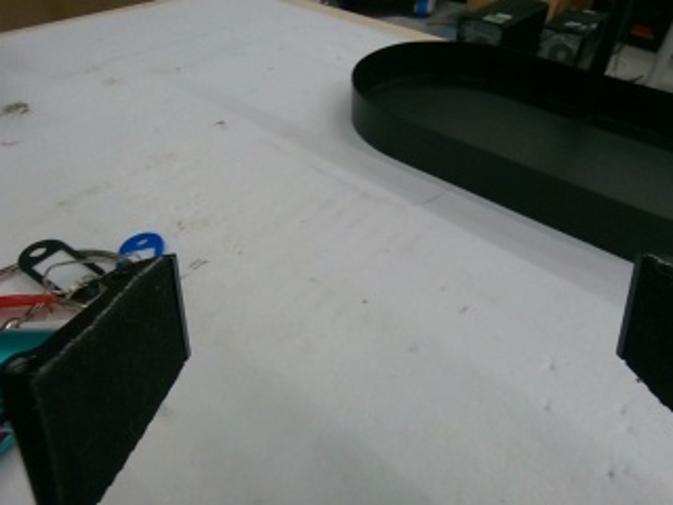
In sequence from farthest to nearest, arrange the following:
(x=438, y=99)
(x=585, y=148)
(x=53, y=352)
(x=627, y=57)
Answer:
(x=627, y=57) → (x=438, y=99) → (x=585, y=148) → (x=53, y=352)

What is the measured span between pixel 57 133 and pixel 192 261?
17.6 centimetres

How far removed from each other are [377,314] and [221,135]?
0.186 metres

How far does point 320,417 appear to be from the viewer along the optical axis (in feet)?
0.544

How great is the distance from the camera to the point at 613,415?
0.541 feet

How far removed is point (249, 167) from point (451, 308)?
6.14 inches

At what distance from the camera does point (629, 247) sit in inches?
8.74

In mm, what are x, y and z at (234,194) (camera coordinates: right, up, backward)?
(-59, 33, -266)

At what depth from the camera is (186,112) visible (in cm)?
34.3

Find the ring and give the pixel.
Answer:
[22,287]

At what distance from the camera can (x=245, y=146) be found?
1.009 ft

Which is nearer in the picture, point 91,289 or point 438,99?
point 91,289

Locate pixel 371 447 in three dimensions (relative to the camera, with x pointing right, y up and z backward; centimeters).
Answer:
(1.2, -6.7, -15.7)

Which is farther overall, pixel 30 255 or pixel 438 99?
pixel 438 99

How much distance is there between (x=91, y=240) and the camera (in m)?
0.236

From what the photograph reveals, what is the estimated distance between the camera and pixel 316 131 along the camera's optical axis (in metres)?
0.323

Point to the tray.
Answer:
(583, 148)

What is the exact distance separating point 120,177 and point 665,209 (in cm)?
32.4

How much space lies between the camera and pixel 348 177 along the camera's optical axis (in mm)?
280
